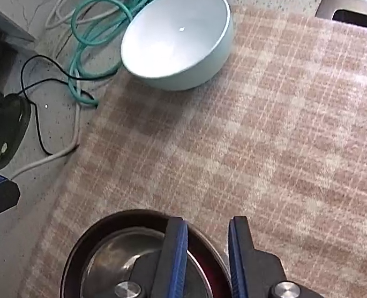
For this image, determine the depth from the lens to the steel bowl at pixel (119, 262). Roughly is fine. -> roughly 23 cm
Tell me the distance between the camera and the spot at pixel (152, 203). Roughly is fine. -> roughly 31 cm
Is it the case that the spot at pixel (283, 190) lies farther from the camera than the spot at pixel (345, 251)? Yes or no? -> yes
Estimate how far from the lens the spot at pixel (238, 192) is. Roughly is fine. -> roughly 27 cm
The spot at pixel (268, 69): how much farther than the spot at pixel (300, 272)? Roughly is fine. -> roughly 7 cm
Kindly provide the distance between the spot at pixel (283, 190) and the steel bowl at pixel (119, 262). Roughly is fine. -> roughly 14 cm
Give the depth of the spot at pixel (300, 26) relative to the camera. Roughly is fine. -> roughly 30 cm
